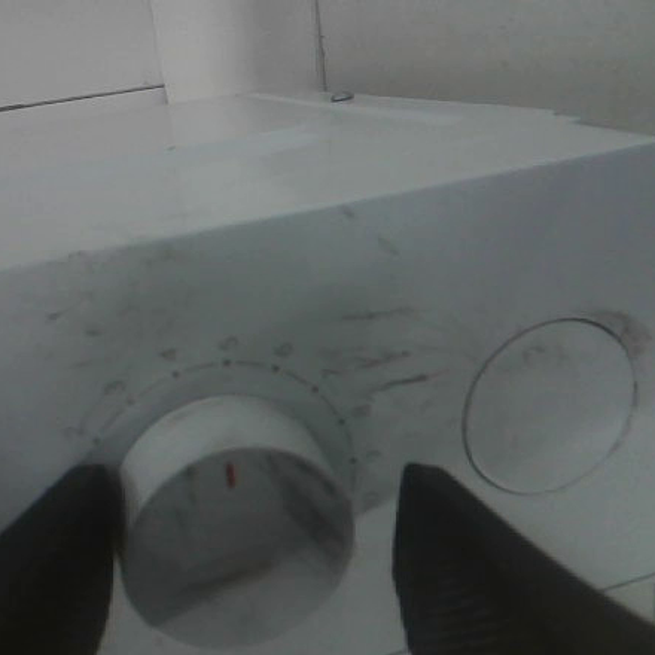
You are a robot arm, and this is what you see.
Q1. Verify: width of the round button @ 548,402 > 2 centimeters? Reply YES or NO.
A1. YES

